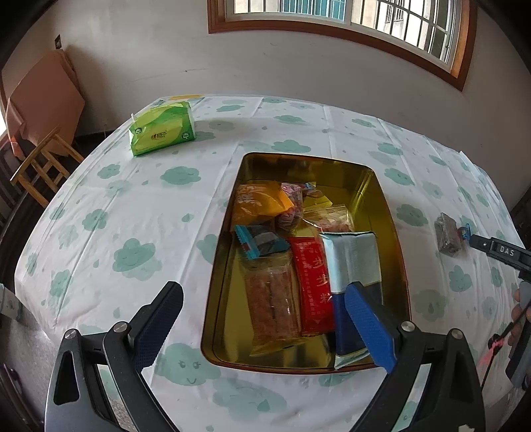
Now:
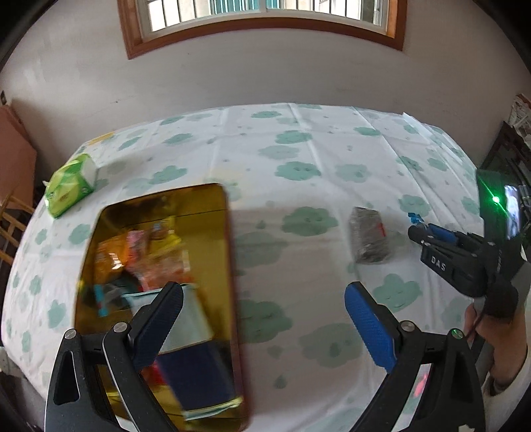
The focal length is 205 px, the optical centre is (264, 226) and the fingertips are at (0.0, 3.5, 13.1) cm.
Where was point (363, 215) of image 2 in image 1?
[447, 220]
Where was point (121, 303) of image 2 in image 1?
[273, 247]
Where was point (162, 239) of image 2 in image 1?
[316, 198]
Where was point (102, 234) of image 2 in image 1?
[242, 177]
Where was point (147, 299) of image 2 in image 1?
[347, 238]
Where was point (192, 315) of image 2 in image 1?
[375, 258]
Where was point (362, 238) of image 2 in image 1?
[447, 234]
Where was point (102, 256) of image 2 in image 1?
[247, 197]
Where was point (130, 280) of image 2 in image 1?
[276, 228]
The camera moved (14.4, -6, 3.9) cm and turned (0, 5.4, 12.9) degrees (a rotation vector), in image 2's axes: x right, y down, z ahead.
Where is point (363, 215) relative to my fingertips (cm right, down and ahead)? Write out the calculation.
Match in image 1: (447, 220)
Lens distortion: too large to triangulate
Depth by eye ≈ 21.1 cm
Right of the camera ≈ 11.2 cm
Down from the camera ≈ -1.2 cm
Offset = (right, down, depth) - fingertips = (11.2, -1.2, 21.1) - (0.0, 3.5, 13.1) = (11.2, -4.7, 8.0) cm
Between the fingers? no
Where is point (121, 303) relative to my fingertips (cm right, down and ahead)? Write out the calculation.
Match in image 1: (273, 247)
Lens distortion: too large to triangulate
Depth by eye ≈ 16.7 cm
Right of the camera ≈ -15.1 cm
Down from the camera ≈ 8.2 cm
Offset = (right, down, depth) - fingertips = (-15.1, 8.2, 16.7) - (0.0, 3.5, 13.1) = (-15.1, 4.7, 3.6) cm
Between the fingers? no
